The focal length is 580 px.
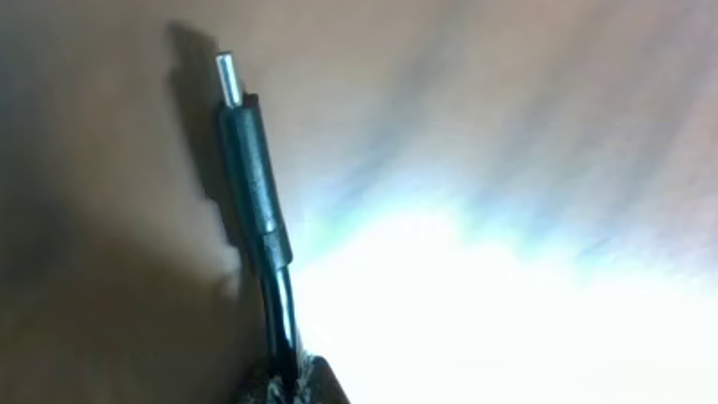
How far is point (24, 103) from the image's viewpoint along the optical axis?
73mm

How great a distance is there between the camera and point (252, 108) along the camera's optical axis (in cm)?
8.2

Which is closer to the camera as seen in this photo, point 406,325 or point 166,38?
point 166,38

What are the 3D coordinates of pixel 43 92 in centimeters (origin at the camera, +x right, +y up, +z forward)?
(-4.3, 1.5, 7.4)

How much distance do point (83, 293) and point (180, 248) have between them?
1.6 centimetres

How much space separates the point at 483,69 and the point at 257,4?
39mm

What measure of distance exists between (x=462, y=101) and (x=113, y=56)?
0.181ft

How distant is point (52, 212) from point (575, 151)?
0.290 feet

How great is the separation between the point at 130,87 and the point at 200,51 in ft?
0.037

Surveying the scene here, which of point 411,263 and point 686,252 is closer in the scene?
point 411,263

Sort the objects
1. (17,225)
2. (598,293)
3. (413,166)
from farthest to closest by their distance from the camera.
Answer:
(598,293) → (413,166) → (17,225)

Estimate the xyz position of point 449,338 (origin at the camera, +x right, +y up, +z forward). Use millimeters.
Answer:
(16, -24, 107)

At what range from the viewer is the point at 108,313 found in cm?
8.3

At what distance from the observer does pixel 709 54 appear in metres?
0.118

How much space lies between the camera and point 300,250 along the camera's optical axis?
3.65 inches

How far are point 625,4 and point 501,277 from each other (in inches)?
2.04

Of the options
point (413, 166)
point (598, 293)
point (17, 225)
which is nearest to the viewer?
point (17, 225)

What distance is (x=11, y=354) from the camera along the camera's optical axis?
0.256 feet

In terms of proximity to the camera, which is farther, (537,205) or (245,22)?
(537,205)

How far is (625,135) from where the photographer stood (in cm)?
11.5

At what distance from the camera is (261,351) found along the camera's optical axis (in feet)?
0.303

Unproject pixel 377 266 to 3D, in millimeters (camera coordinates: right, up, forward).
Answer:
(3, -11, 99)

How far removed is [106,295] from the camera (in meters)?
0.082
